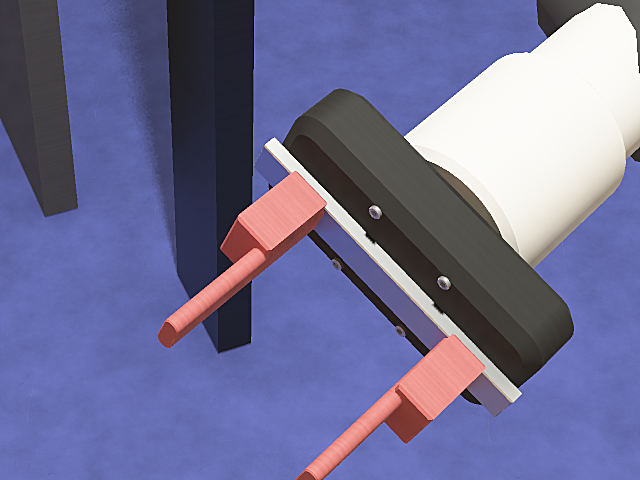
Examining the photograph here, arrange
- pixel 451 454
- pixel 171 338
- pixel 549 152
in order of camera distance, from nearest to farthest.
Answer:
1. pixel 171 338
2. pixel 549 152
3. pixel 451 454

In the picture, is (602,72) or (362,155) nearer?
(362,155)

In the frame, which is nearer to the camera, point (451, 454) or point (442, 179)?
point (442, 179)

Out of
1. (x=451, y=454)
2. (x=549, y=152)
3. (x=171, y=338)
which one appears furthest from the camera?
(x=451, y=454)

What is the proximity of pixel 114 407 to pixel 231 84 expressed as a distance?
0.405 meters

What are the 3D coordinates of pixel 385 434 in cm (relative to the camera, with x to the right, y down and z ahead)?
(6.9, 20.5, 162.4)

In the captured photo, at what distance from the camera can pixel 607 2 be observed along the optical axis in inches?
24.09

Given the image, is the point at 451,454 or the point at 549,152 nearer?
the point at 549,152

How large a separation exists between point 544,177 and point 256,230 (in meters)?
0.106

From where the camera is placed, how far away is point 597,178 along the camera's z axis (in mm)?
569

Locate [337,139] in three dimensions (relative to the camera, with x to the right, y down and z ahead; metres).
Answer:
(0.006, -0.035, 0.533)

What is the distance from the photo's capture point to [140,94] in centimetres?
200.2

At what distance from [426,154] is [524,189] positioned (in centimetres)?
3.7

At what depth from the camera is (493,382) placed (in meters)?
0.534

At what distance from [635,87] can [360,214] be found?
0.412 feet

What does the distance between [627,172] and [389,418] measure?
1450 mm

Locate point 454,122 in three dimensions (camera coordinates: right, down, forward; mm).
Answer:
(48, -42, 556)

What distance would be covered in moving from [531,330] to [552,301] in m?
0.015

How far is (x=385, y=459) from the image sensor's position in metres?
1.601

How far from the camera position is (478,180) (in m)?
0.537

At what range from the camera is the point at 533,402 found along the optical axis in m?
1.663

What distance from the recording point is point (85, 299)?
1.744m

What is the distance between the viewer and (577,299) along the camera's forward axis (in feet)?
5.817
